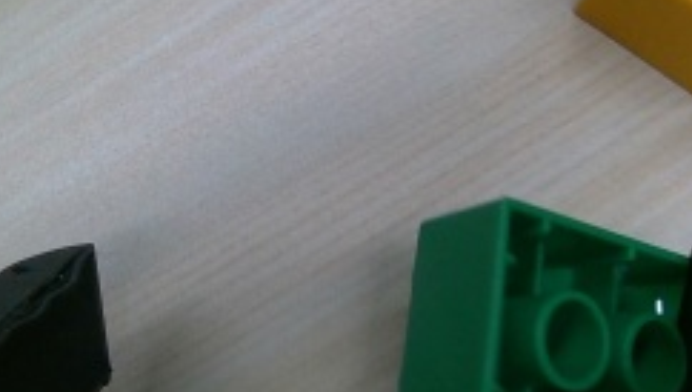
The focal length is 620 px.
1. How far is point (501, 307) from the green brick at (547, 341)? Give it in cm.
Roughly 0.8 cm.
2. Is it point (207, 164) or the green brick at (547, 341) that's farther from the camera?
Point (207, 164).
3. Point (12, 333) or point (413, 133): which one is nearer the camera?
Point (12, 333).
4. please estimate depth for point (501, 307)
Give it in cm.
Roughly 7.6 cm.
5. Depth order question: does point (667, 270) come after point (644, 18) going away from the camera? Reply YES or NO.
NO.
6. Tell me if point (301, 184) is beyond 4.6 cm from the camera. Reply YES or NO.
YES.
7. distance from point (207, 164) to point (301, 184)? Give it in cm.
Roughly 1.8 cm.
